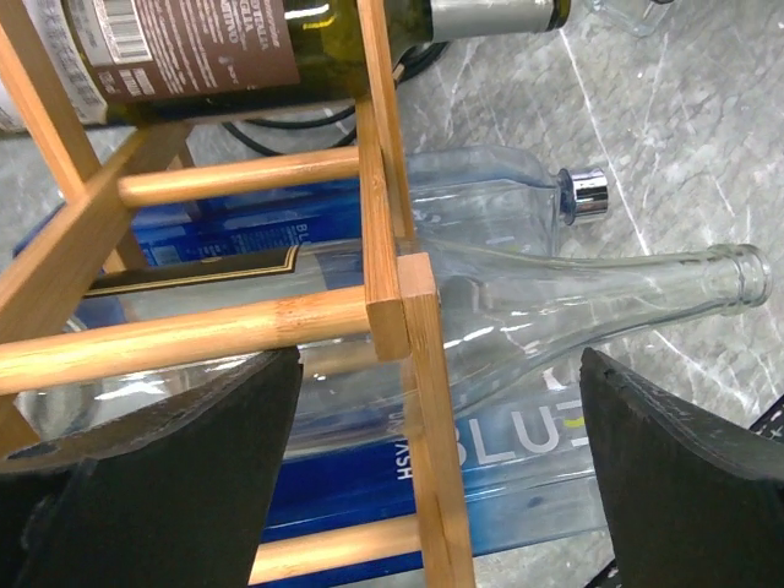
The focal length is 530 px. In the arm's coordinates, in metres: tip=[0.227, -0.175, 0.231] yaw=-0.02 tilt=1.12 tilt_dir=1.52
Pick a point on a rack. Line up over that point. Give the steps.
Rack: at (5, 348)
Spot straight below the gripper: (438, 359)
Offset right in the picture ≈ -0.104 m
Offset up in the picture ≈ -0.001 m
Picture right, in the arm's axes = (cos(yaw), sin(yaw)) = (cos(-0.02), sin(-0.02)) = (1.000, -0.020)
Picture up, in the arm's axes = (-sin(yaw), cos(yaw)) = (0.020, 1.000)
Move = offset right * picture right + offset up * picture up = -0.104 * (1.000, -0.020) + (-0.001) * (0.020, 1.000) = (-0.104, 0.001) m
New position = tip + move = (0.227, -0.175) + (-0.104, 0.001) = (0.123, -0.174) m
Length of the move = sqrt((-0.104)^2 + 0.001^2) = 0.104 m
Lined up to begin with (within 0.02 m)? 0.104 >= 0.02, so no
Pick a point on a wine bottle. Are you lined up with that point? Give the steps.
Wine bottle: at (203, 60)
Spot straight below the gripper: (438, 359)
Offset right in the picture ≈ -0.095 m
Offset up in the picture ≈ 0.123 m
Picture right, in the arm's axes = (cos(yaw), sin(yaw)) = (cos(-0.02), sin(-0.02)) = (1.000, -0.020)
Picture up, in the arm's axes = (-sin(yaw), cos(yaw)) = (0.020, 1.000)
Move = offset right * picture right + offset up * picture up = -0.095 * (1.000, -0.020) + 0.123 * (0.020, 1.000) = (-0.093, 0.125) m
New position = tip + move = (0.227, -0.175) + (-0.093, 0.125) = (0.134, -0.050) m
Length of the move = sqrt((-0.093)^2 + 0.125^2) = 0.156 m
Lined up (within 0.02 m)? 0.156 >= 0.02, so no
